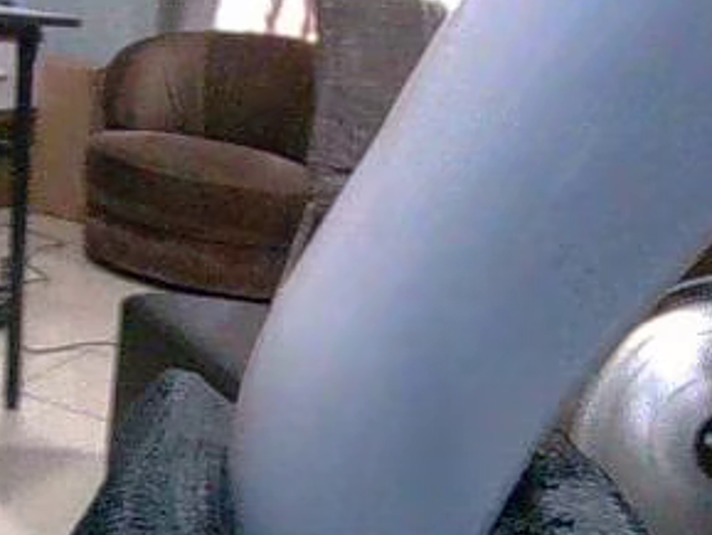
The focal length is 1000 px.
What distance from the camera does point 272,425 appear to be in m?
0.07

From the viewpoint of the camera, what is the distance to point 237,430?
0.08 meters

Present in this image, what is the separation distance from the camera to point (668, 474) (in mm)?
1164

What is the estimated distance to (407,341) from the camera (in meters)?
0.07

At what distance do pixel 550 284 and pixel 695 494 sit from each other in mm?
1167

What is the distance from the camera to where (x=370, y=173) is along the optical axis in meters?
0.07

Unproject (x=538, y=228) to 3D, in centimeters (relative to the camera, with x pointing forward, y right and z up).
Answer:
(6.7, 1.2, 0.2)

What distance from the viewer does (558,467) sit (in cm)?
7.8

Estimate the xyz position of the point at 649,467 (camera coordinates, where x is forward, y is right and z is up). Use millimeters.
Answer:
(1176, 334, -231)

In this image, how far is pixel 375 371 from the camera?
6.9 centimetres

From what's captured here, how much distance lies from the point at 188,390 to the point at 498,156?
4.1cm

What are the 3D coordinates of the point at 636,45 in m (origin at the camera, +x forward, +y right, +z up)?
(0.066, 0.017, 0.014)

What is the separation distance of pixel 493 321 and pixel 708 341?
119.7 cm

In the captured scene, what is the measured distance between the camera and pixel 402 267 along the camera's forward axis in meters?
0.07

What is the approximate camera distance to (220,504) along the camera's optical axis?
7.4 centimetres

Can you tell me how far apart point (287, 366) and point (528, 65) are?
2.7 cm
